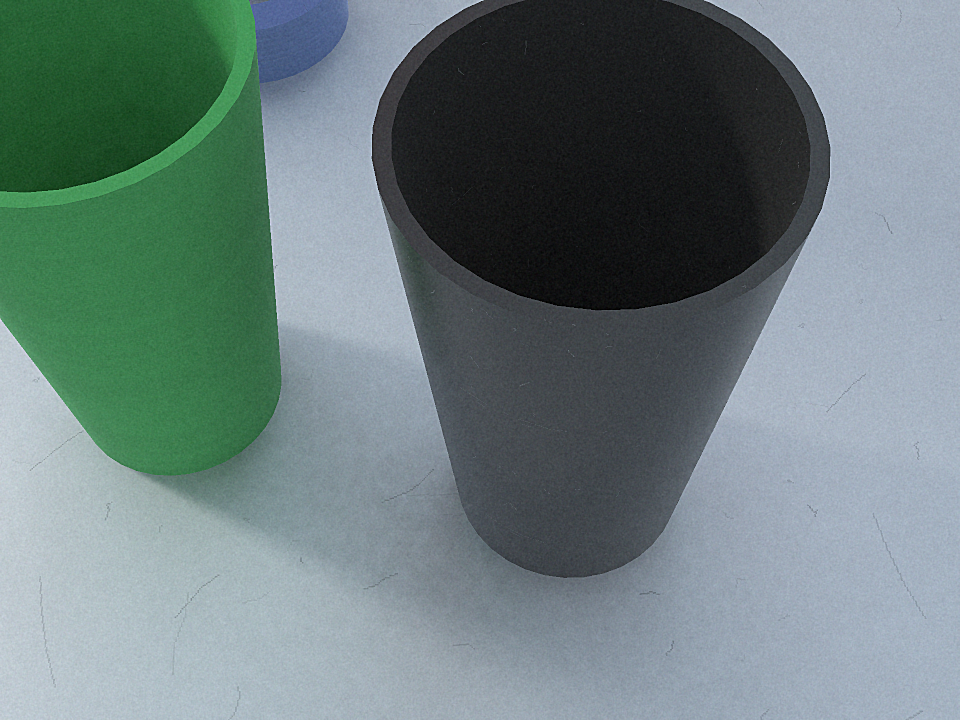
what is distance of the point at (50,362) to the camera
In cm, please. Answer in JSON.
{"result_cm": 26.1}
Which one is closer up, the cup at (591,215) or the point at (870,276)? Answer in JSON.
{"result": "cup at (591,215)"}
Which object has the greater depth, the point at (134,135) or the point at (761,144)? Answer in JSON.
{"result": "point at (134,135)"}
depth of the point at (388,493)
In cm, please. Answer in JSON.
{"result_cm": 30.2}
